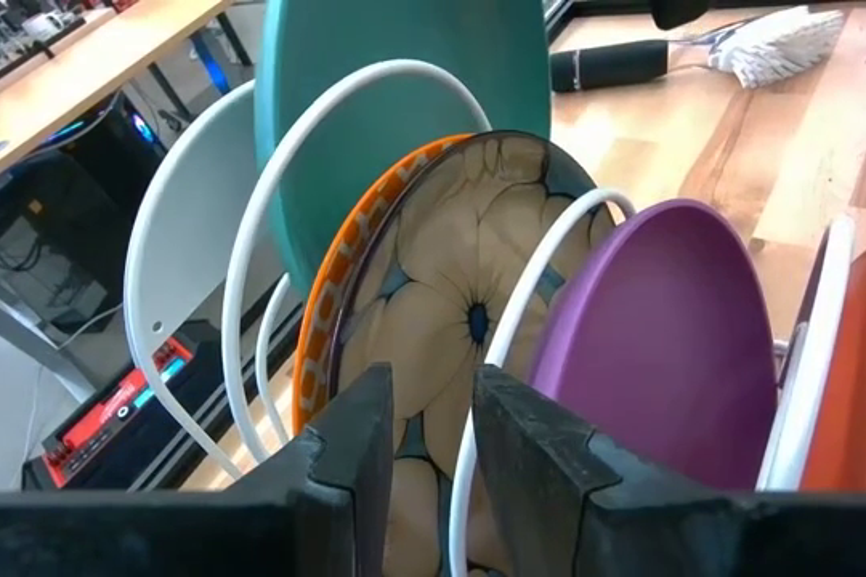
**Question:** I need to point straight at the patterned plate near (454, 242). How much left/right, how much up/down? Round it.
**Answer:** Right by 0.02 m, up by 0.00 m.

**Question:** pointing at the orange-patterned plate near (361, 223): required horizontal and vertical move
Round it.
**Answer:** Left by 0.02 m, up by 0.02 m.

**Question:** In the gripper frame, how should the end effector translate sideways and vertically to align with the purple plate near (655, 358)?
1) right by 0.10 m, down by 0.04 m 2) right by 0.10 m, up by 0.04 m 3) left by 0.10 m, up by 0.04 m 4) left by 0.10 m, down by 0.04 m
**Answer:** 1) right by 0.10 m, down by 0.04 m

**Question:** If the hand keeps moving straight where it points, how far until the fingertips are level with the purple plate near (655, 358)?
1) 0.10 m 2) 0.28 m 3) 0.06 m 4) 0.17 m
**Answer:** 1) 0.10 m

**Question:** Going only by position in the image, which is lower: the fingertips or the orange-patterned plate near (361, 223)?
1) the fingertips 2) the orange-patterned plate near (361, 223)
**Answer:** 1) the fingertips

